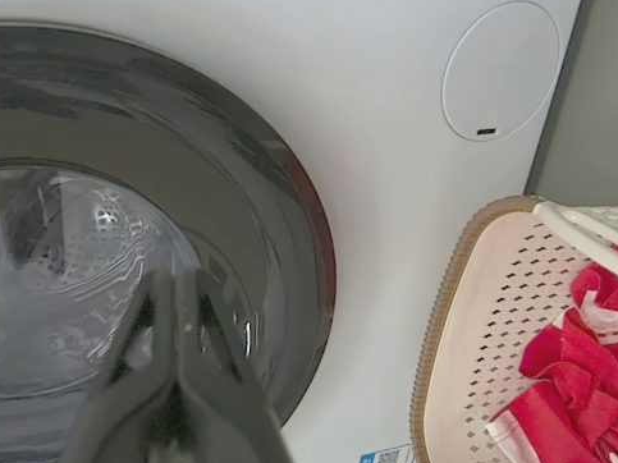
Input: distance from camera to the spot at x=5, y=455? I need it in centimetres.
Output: ~52.0cm
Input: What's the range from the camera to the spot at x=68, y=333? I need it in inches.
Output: ~19.5in
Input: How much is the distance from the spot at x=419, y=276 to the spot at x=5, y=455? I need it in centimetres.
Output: ~39.9cm
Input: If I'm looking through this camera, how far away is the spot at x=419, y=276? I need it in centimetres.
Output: ~59.7cm
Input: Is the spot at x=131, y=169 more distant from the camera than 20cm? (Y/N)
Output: Y
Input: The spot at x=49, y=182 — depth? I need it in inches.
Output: ~16.3in
